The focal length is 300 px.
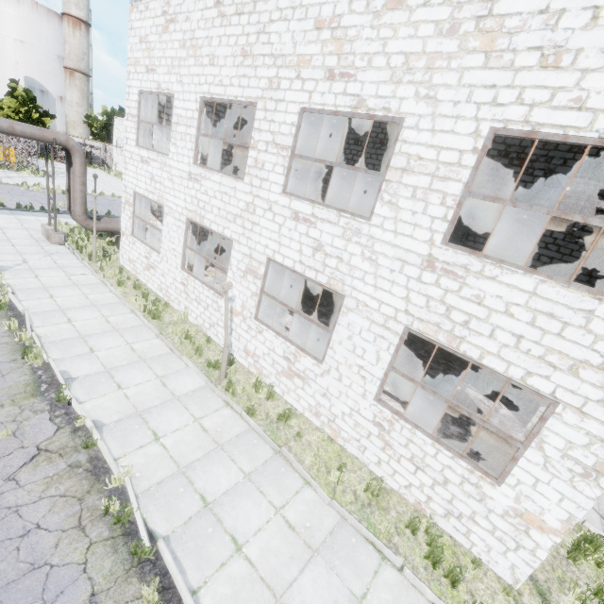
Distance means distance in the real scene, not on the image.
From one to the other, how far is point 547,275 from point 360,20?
21.0 feet

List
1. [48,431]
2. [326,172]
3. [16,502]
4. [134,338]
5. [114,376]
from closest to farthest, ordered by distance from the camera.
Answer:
[16,502], [48,431], [114,376], [134,338], [326,172]

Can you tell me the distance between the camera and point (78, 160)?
15.1 meters

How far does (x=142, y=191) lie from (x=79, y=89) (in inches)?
3773

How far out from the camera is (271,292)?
16.4 meters

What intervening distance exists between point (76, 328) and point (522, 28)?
13.2m

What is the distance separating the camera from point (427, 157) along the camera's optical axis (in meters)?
5.96

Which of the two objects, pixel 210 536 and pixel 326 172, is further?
pixel 326 172

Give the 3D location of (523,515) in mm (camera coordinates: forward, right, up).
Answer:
(5746, 4211, -4067)

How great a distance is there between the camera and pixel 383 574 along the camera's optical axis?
18.5ft

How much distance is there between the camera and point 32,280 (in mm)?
11945

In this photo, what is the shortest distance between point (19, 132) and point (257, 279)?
524 inches

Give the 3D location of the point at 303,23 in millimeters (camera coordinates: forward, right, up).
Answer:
(7266, 34, 6709)

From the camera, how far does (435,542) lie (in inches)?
245

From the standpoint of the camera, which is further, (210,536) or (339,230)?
(339,230)

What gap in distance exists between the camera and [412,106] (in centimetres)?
600

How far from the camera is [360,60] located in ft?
21.4

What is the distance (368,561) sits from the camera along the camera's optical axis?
5785 millimetres

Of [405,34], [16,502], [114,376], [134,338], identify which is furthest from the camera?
[134,338]

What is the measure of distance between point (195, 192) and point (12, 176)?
28.7 meters

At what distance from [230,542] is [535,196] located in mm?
15287

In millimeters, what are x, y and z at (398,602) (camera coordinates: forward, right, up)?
(5301, 1698, -5276)

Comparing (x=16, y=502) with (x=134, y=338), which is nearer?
(x=16, y=502)
